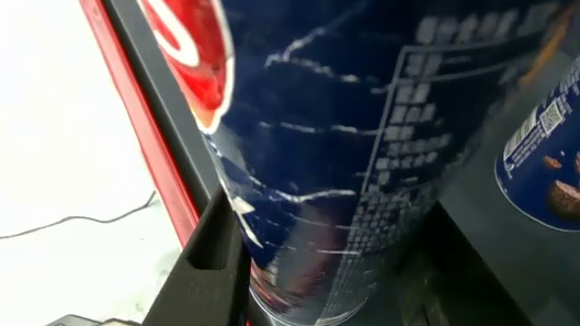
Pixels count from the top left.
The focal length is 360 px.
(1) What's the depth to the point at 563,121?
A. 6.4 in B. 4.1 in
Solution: A
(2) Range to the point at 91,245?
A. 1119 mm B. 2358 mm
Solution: A
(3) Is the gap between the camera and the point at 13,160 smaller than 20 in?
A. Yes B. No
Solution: B
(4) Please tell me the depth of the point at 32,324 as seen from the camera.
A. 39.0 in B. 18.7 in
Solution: A
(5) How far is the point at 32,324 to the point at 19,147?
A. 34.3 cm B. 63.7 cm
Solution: B
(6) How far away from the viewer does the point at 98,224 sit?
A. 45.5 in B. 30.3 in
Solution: A
